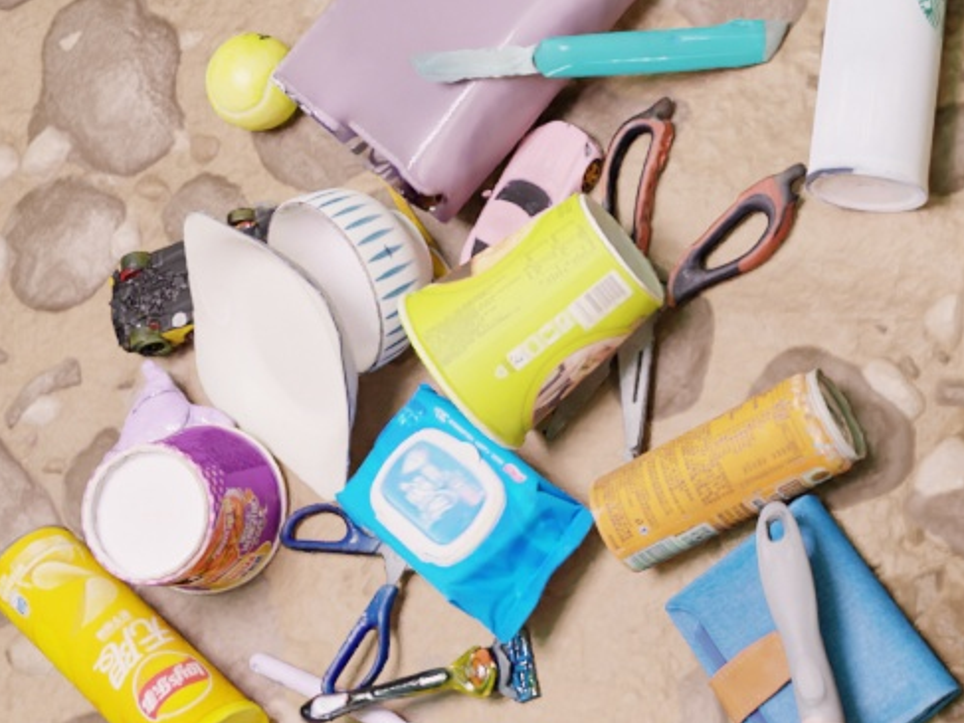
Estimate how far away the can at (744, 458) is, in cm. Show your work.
Edges: (599, 533), (850, 408)
Physical span: about 15.3 cm
Span in the image = sqrt((850 - 599)^2 + (533 - 408)^2) = 280 px
Focal length: about 1820 px
Distance from the camera = focal length * physical span / span in the image = 1820 * 15.3 / 280 = 99.5 cm
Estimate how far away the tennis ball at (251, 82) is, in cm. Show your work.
Edges: (251, 32), (251, 132)
Physical span: about 6.8 cm
Span in the image = 132 - 32 = 100 px
Distance from the camera = focal length * physical span / span in the image = 1820 * 6.8 / 100 = 123.8 cm
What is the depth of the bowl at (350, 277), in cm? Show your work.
Edges: (296, 196), (400, 355)
Physical span: about 11.8 cm
Span in the image = sqrt((400 - 296)^2 + (355 - 196)^2) = 190 px
Distance from the camera = focal length * physical span / span in the image = 1820 * 11.8 / 190 = 113.0 cm
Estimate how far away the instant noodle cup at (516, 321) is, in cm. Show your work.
Edges: (440, 392), (617, 222)
Physical span: about 14.0 cm
Span in the image = sqrt((617 - 440)^2 + (392 - 222)^2) = 245 px
Distance from the camera = focal length * physical span / span in the image = 1820 * 14.0 / 245 = 104.0 cm
